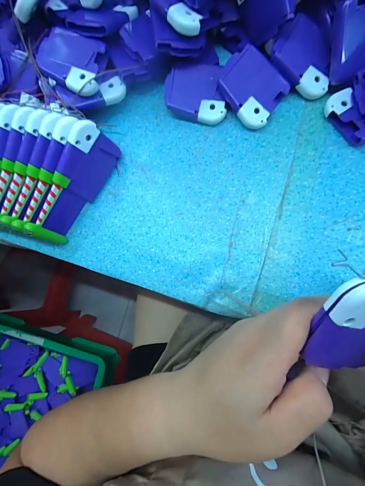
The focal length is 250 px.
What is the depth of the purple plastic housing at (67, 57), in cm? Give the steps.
Opposite edges: (38, 47), (104, 70)
True size ≈ 6.7 cm
Size in pixels = sqrt((104 - 38)^2 + (70 - 47)^2) = 70 px
Depth = focal length * true size / size in pixels = 250 * 6.7 / 70 = 23.9 cm
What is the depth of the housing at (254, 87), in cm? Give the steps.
Opposite edges: (227, 61), (272, 112)
True size ≈ 6.4 cm
Size in pixels = sqrt((272 - 227)^2 + (112 - 61)^2) = 68 px
Depth = focal length * true size / size in pixels = 250 * 6.4 / 68 = 23.5 cm
